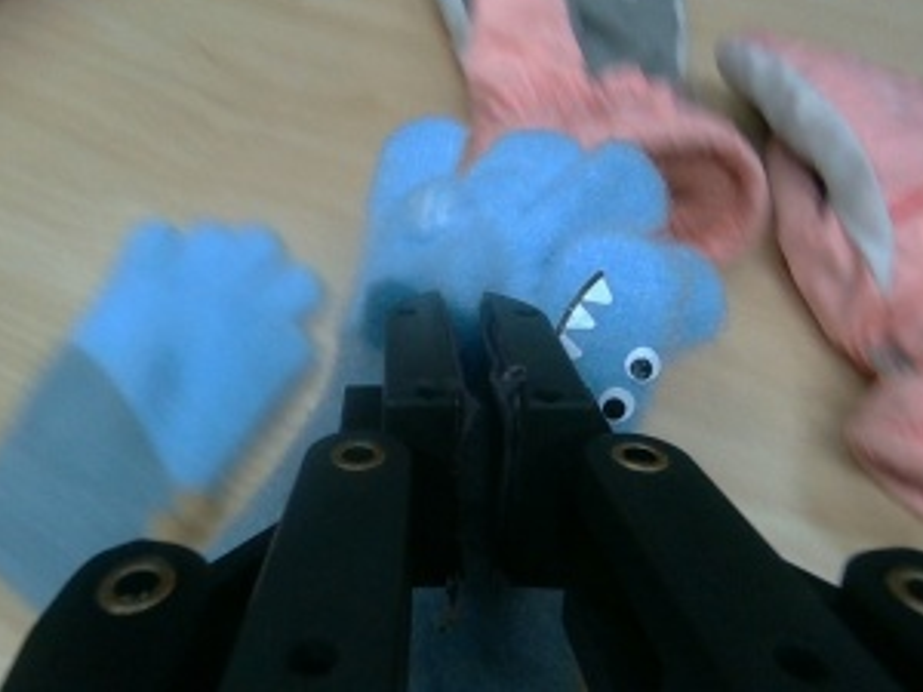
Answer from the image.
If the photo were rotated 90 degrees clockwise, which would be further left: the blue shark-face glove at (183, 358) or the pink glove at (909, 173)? the blue shark-face glove
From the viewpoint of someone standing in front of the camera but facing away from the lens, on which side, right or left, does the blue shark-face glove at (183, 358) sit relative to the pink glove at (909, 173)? left
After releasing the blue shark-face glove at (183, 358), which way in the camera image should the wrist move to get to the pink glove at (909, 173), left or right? right
